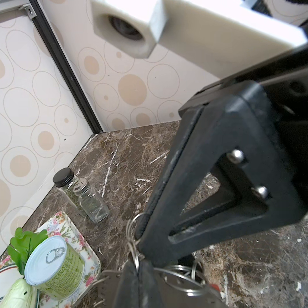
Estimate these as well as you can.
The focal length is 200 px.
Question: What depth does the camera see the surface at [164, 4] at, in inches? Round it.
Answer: 3 inches

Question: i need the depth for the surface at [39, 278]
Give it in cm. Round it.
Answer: 27 centimetres

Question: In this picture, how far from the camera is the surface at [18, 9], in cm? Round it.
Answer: 54 centimetres

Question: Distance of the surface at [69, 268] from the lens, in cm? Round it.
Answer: 29 centimetres

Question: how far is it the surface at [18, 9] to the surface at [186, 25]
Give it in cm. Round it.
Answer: 69 centimetres

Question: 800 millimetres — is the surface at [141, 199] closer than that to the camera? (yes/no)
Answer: yes

